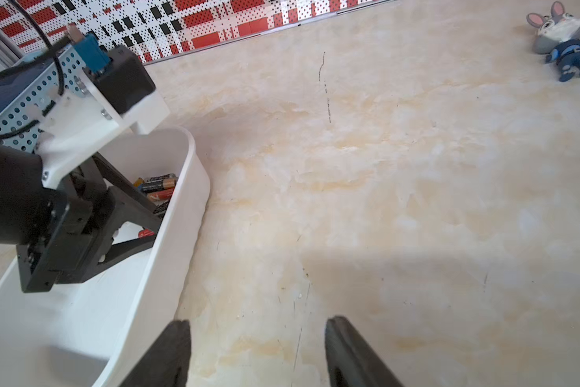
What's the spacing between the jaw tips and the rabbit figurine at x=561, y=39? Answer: about 38.0 centimetres
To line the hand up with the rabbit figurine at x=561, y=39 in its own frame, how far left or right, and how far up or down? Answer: 29.1 centimetres to the right; 9.5 centimetres up
